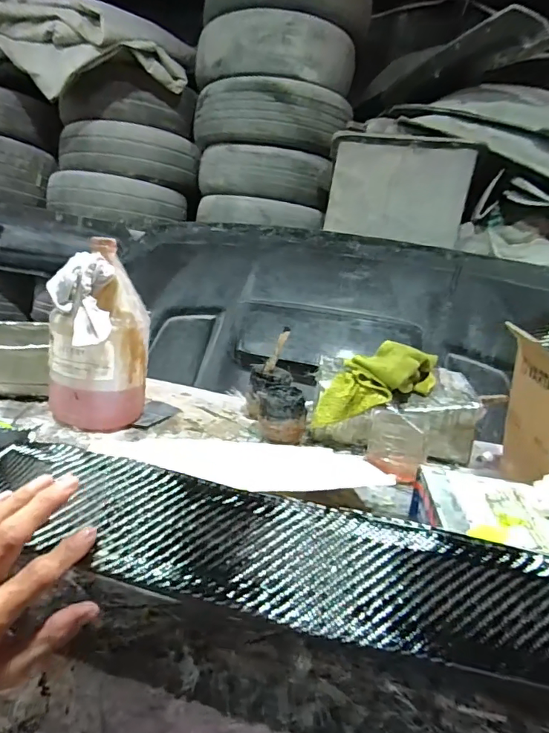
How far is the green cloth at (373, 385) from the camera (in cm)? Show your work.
Endpoints: (316, 400), (437, 360)
True size ~ 19.7 cm
Size in the image = sqrt((437 - 316)**2 + (400 - 360)**2) = 127 px
Focal length ~ 470 px
Distance from the camera = focal length * true size / size in the image = 470 * 19.7 / 127 = 72.9 cm
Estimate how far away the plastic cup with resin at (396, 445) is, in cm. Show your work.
Endpoints: (396, 410), (397, 481)
True size ~ 10.2 cm
Size in the image = sqrt((397 - 396)**2 + (481 - 410)**2) = 71 px
Distance from the camera = focal length * true size / size in the image = 470 * 10.2 / 71 = 67.5 cm
